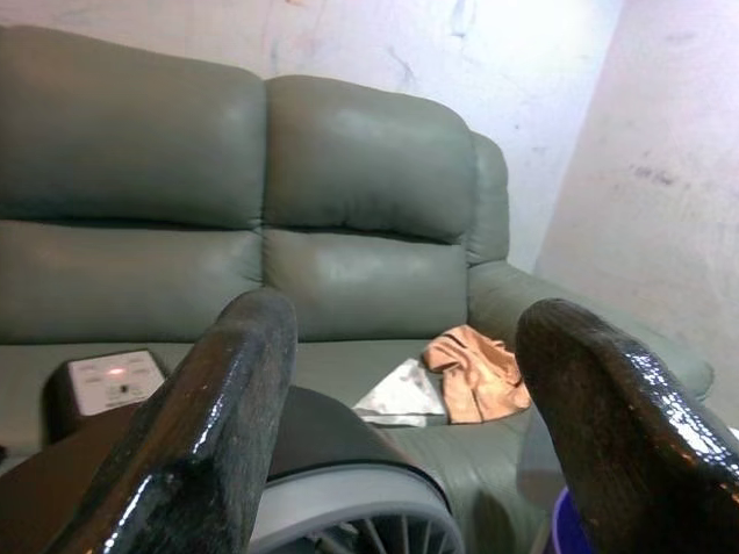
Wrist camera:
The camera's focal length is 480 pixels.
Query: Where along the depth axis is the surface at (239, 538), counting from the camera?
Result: 71 millimeters
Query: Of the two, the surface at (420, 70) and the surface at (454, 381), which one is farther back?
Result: The surface at (420, 70)
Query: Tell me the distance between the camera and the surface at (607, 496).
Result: 69 millimeters
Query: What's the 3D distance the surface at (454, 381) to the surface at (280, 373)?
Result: 858 millimeters
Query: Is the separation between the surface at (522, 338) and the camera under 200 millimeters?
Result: Yes
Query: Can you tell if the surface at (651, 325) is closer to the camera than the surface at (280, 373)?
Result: No
